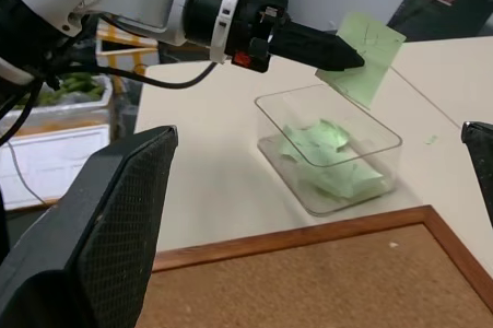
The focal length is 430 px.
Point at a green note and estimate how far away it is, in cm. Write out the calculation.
Position in the image: (376, 42)
Opposite edges: (341, 92), (379, 21)
Size in the image = sqrt((379 - 341)^2 + (92 - 21)^2) = 81 px
True size ≈ 6.4 cm
Depth = focal length * true size / size in the image = 430 * 6.4 / 81 = 34.0 cm
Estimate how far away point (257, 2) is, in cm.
33.2
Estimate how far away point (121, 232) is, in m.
0.07
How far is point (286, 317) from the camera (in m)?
0.30
